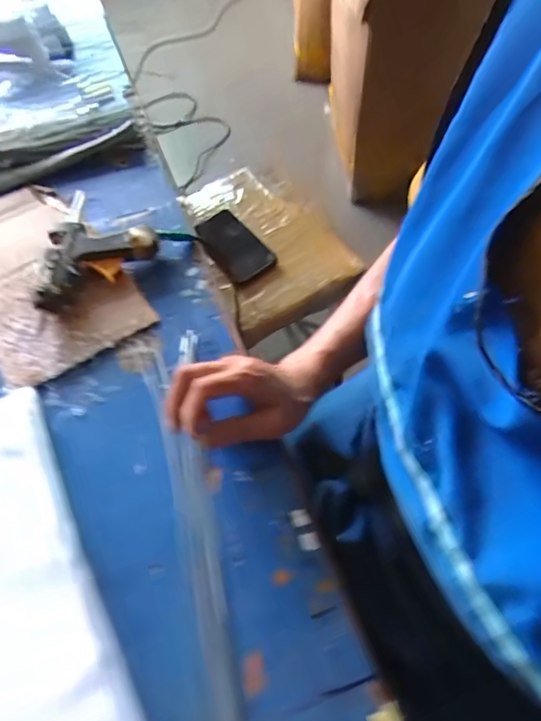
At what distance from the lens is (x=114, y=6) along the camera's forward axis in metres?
1.80

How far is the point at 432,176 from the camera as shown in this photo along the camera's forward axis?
276mm

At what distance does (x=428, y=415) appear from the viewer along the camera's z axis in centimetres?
24.0

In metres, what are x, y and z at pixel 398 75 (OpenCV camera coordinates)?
(0.322, -0.717, 1.164)

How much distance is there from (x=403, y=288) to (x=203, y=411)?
0.543 feet

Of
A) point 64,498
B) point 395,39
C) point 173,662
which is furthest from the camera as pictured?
point 395,39

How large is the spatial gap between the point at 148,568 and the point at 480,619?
0.23 meters

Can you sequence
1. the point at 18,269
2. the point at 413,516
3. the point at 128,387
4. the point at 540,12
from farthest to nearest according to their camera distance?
1. the point at 18,269
2. the point at 128,387
3. the point at 413,516
4. the point at 540,12

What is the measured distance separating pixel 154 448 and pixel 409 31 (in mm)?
1169

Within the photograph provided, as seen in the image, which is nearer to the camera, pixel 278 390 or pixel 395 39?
pixel 278 390

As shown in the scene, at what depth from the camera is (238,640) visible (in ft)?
1.03

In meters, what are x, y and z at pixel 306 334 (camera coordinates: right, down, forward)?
(0.096, -0.067, 1.219)

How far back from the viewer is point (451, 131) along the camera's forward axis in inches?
10.27

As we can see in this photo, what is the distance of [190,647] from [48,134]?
0.61m

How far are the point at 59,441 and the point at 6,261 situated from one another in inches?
9.02

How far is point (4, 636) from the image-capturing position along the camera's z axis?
1.012 ft

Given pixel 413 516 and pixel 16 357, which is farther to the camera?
pixel 16 357

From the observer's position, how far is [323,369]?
40.6 centimetres

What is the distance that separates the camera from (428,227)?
10.87 inches

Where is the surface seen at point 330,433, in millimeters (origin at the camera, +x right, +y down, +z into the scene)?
(64, 78, 494)

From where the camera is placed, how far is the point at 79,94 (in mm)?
657

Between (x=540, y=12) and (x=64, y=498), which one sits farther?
(x=64, y=498)

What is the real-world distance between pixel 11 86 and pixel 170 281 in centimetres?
39.8
